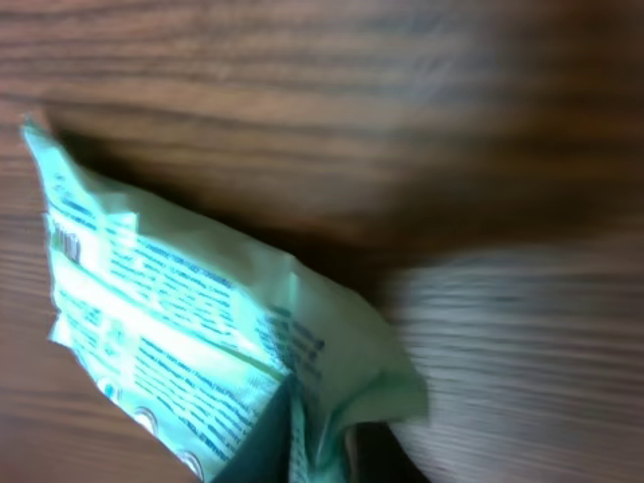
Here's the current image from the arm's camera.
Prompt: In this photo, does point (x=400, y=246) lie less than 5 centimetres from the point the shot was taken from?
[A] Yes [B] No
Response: B

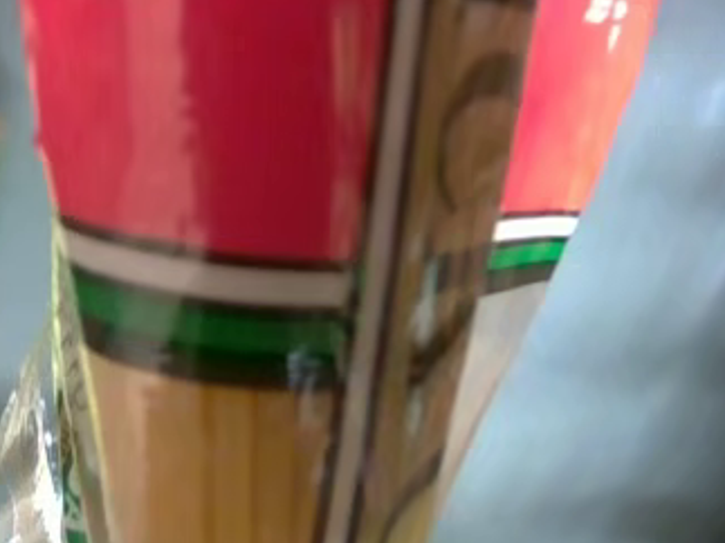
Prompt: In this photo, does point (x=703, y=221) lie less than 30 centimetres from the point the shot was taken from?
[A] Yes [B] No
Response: A

